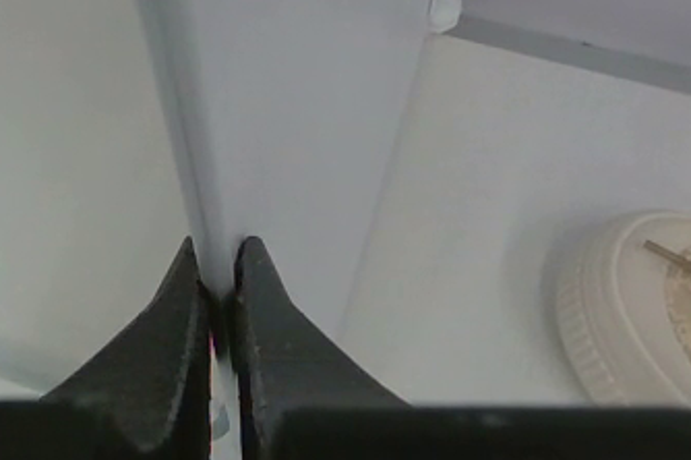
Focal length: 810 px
the beige shoe lateral offset from jaws: 17 cm to the right
distance from camera to the beige shoe: 30 cm
